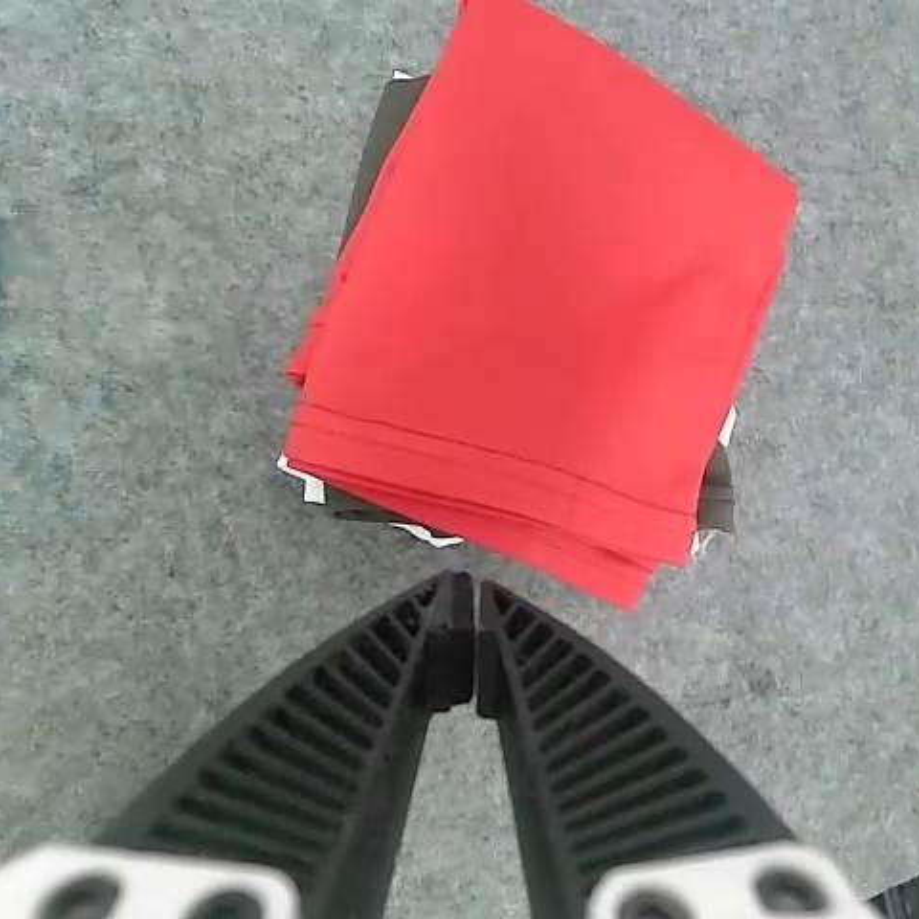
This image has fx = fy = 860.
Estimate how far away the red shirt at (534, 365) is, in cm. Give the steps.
Real size ≈ 17.8 cm
Endpoints: (477, 544), (633, 61)
Size in pixels = √((633 − 477)² + (544 − 61)²) = 508 px
Depth = focal length × real size / size in pixels = 860 × 17.8 / 508 = 30.1 cm
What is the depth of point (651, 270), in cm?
30.2
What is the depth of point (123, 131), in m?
0.305
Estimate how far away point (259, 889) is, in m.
0.070
